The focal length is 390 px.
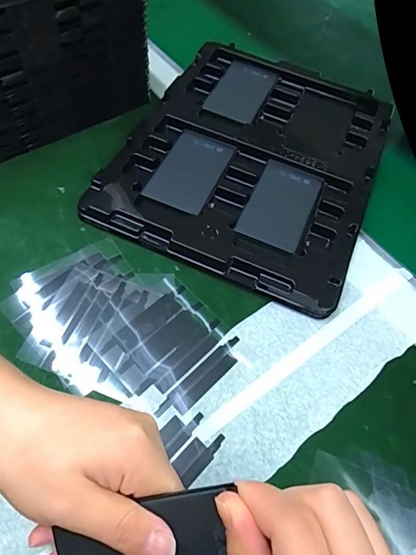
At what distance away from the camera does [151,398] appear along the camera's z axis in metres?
0.261

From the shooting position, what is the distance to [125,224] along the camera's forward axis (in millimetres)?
316

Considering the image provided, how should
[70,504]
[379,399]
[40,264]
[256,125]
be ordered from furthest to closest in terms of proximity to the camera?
[256,125], [40,264], [379,399], [70,504]

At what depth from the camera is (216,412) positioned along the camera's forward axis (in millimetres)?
261

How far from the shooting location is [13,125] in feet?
1.110

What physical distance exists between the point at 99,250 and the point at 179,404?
13.7cm

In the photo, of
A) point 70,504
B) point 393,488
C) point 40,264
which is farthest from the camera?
point 40,264

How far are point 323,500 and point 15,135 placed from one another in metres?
0.357

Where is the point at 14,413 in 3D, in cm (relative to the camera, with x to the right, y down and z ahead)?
(-9.1, 6.4, 18.6)

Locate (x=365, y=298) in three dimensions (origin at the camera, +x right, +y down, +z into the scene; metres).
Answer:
(0.126, 0.017, 0.314)

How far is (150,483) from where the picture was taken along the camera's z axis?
0.181 metres

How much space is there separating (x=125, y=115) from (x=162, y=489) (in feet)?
1.125

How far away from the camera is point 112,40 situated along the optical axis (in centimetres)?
33.1

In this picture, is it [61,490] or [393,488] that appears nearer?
[61,490]

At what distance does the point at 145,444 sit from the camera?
18.4cm

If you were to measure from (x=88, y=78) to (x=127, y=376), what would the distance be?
0.261m

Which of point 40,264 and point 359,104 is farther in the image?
point 359,104

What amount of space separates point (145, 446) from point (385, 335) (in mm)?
205

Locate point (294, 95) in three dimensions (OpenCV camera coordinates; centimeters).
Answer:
(9.3, -19.4, 42.2)

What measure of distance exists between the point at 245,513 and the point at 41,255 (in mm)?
234

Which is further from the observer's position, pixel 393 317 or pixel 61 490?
pixel 393 317

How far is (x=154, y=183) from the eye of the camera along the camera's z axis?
34.0cm

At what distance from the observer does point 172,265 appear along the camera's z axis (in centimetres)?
31.5
